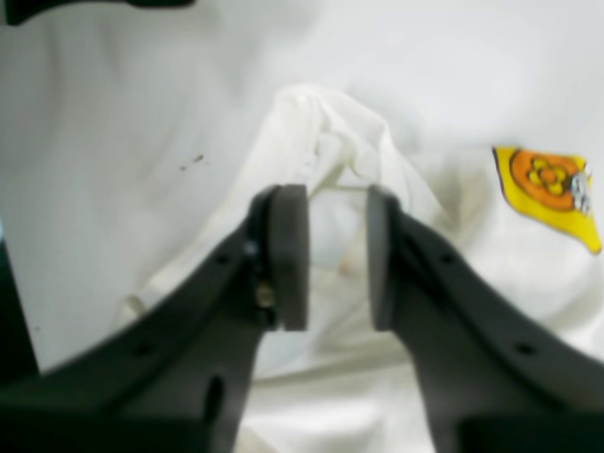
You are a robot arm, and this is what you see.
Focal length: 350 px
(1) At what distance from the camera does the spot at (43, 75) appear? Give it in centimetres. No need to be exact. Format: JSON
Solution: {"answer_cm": 42}
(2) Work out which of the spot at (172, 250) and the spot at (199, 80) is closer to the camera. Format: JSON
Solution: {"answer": "spot at (172, 250)"}
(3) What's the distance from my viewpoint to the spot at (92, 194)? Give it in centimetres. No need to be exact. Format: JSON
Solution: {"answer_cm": 34}
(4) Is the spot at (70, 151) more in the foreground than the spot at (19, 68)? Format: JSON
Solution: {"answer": true}
